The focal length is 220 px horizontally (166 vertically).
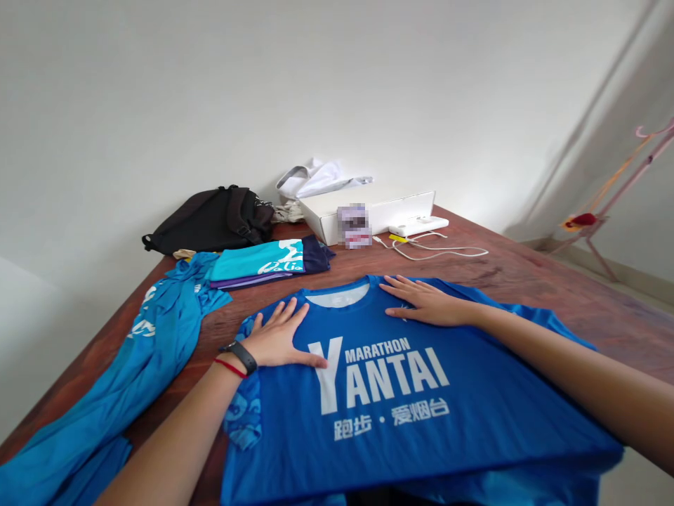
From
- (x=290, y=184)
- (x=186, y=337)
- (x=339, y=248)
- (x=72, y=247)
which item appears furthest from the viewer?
(x=72, y=247)

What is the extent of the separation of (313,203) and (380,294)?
41.1cm

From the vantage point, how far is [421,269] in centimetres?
52.0

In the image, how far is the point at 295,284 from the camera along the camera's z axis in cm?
50.7

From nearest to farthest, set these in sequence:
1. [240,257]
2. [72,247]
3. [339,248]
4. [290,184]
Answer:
[240,257]
[339,248]
[290,184]
[72,247]

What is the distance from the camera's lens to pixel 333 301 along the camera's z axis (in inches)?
17.68

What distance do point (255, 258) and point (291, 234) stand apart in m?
0.26

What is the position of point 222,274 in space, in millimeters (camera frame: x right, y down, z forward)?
(-279, 69, 496)

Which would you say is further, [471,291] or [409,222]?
[409,222]

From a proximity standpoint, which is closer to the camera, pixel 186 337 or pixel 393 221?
pixel 186 337

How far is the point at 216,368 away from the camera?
0.885 feet

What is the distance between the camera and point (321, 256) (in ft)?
1.88

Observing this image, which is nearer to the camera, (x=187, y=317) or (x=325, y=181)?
(x=187, y=317)

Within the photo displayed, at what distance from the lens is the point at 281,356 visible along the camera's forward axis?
31.9cm

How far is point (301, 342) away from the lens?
1.232 ft

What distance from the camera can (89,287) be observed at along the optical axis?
1049 millimetres

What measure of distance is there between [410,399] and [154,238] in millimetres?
849

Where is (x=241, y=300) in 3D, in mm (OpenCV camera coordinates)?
(-221, 146, 480)

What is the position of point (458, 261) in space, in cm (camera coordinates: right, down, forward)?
(27.0, 2.6, 53.2)

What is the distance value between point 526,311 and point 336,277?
0.33 m

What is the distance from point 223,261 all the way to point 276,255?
0.14 meters

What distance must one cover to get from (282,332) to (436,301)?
25.9 centimetres

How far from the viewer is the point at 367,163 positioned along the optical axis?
35.05 inches
